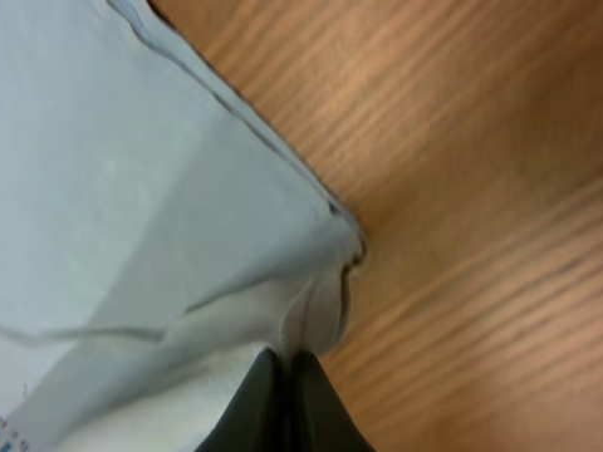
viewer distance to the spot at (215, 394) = 28.7 cm
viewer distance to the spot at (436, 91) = 17.8 cm
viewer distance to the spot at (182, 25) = 19.9 cm
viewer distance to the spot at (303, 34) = 18.5 cm
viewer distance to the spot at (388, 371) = 23.6 cm
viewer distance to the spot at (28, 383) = 35.6 cm
